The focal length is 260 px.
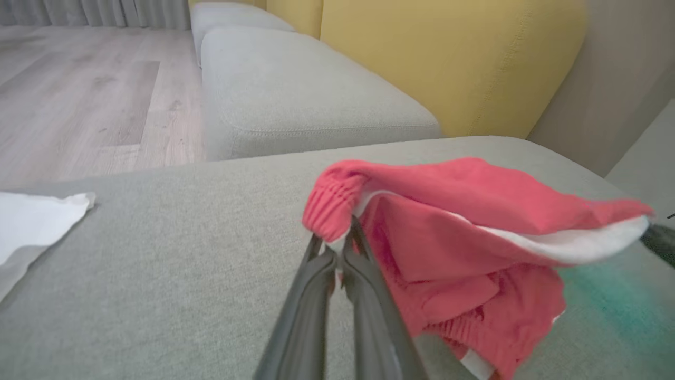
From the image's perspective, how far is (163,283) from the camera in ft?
0.594

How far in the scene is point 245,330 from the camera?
0.165 meters

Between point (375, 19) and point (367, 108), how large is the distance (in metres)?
0.600

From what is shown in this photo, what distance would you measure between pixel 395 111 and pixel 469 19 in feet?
1.027

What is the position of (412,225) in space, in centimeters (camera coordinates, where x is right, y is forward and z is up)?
(3.1, 10.7, -1.0)

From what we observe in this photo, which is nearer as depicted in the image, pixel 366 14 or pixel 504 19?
pixel 504 19

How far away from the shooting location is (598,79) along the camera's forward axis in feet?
2.145

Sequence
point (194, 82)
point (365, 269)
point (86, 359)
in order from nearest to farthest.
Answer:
point (365, 269)
point (86, 359)
point (194, 82)

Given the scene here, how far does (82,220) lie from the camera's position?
0.218 meters

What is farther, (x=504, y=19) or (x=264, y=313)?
(x=504, y=19)

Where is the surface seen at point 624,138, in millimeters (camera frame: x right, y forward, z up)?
(818, 692, 180)

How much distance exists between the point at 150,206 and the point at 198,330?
0.144m

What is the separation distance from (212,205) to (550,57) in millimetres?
820

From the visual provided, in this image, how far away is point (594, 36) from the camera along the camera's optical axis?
64.0 centimetres

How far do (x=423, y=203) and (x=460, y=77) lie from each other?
0.725 m

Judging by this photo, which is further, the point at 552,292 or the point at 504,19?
the point at 504,19

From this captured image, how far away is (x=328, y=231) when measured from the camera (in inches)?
3.39

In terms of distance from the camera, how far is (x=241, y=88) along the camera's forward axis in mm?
578

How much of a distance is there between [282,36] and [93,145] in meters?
0.843

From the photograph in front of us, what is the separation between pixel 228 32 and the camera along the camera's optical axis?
1003mm

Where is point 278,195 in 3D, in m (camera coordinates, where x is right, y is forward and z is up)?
(-0.063, 0.275, 0.007)

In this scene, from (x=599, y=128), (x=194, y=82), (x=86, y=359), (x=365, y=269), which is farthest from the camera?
(x=194, y=82)

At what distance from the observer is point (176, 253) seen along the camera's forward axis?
0.661ft
